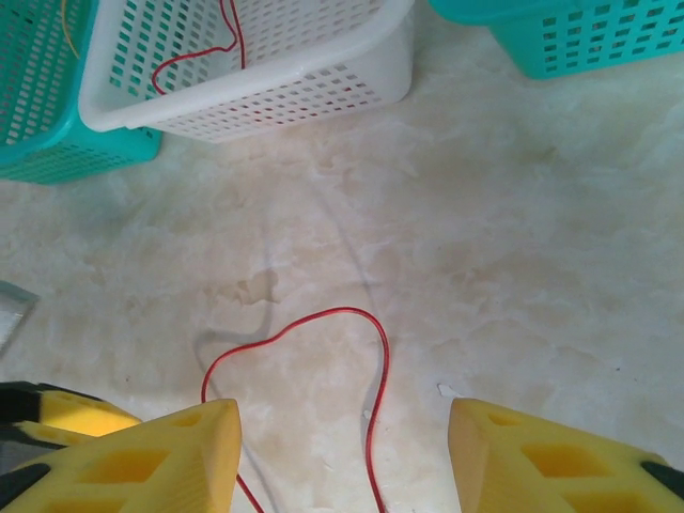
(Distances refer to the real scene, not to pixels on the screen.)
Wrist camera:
Any idea how far point (435, 260) is from point (663, 52)? Spell it out. Answer: Seven inches
Say the depth of point (435, 260). Spell it out. Answer: Eleven inches
Which sits closer to the camera, point (423, 309) or point (358, 49), in this frame? Answer: Point (358, 49)
Any idea how far point (268, 141) is from point (423, 309)? Spell it out. Answer: Eight inches
How far off is point (358, 49) from point (573, 294)? Spell it out. Answer: Seven inches
